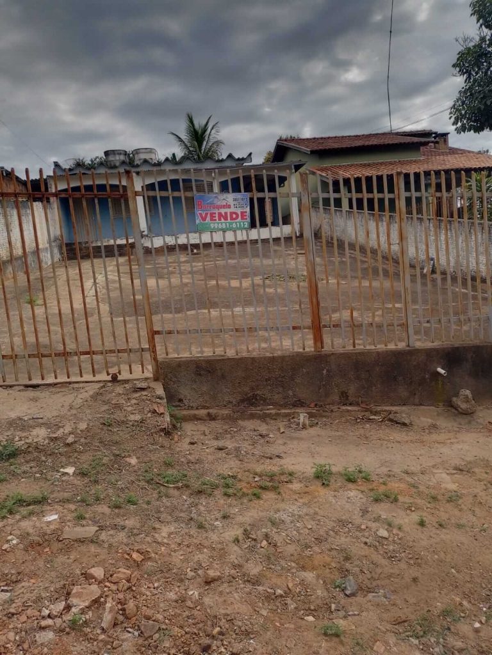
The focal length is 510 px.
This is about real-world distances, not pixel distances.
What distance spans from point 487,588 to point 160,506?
75.6 inches

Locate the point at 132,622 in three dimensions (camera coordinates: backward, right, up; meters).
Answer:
(-2.26, -0.50, -1.31)

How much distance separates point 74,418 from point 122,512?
125 centimetres

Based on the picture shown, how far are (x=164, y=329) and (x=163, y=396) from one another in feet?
2.15

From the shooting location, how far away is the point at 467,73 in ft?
44.3

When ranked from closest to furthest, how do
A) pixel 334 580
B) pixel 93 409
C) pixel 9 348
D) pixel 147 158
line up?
pixel 334 580
pixel 93 409
pixel 9 348
pixel 147 158

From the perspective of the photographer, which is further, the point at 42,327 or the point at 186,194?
the point at 42,327

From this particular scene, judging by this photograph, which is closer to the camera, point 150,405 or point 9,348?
point 150,405

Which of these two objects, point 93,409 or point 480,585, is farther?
point 93,409

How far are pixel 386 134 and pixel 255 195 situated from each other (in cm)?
2499

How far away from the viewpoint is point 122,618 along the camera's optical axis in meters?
2.27

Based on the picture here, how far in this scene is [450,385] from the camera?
202 inches

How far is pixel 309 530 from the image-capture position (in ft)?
10.1

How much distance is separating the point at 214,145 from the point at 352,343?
79.0 ft

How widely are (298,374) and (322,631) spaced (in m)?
2.87

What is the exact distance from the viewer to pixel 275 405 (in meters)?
5.05

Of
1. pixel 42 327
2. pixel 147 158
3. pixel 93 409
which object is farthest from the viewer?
pixel 147 158

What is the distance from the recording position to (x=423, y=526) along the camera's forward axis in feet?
10.5

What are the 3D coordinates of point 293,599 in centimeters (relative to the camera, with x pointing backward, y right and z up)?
(-253, 24, -135)

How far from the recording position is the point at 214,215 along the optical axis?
15.6 ft

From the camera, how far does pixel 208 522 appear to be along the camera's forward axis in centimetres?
311

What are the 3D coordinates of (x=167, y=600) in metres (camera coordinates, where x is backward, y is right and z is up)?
(-2.39, -0.37, -1.29)

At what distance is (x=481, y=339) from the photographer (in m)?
5.19
